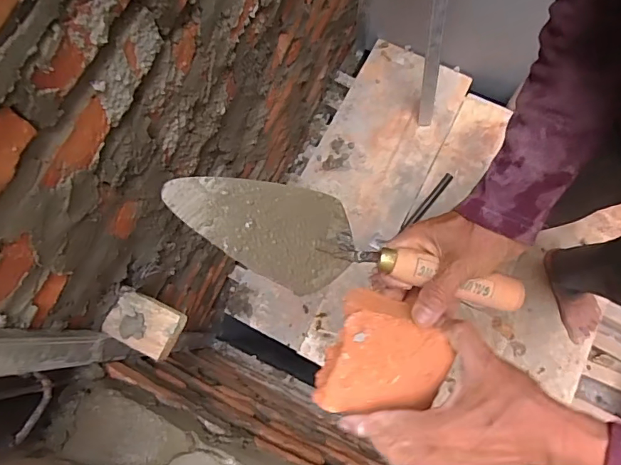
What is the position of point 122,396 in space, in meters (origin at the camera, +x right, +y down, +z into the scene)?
(-0.218, 0.190, 0.544)

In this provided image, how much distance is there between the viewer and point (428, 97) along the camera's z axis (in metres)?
1.188

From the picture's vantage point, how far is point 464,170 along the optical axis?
1219mm

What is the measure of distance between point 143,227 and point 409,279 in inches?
13.47

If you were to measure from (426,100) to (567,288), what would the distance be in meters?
0.573

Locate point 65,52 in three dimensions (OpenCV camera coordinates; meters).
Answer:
(-0.173, -0.128, 0.331)

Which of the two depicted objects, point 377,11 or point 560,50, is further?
point 377,11

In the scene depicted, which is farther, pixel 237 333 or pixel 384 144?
pixel 237 333

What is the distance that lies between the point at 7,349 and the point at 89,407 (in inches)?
7.26

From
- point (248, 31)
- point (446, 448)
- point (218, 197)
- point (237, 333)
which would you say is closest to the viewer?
point (446, 448)

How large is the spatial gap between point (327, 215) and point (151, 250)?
30.3cm

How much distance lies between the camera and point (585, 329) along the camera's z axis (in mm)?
1112

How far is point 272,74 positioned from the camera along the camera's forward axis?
0.809 m

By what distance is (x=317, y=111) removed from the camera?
4.226ft

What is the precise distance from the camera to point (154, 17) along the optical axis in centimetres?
41.5

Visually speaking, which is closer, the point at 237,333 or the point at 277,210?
the point at 277,210

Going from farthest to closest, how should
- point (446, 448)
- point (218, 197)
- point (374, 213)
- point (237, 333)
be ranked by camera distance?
point (237, 333) → point (374, 213) → point (218, 197) → point (446, 448)

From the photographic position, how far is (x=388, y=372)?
1.277 feet

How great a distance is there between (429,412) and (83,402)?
40.1 centimetres

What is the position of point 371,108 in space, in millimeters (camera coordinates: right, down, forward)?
(171, -347, 1277)

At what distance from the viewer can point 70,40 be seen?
13.00 inches

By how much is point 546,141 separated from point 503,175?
40 millimetres

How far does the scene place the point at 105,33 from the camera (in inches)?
14.10
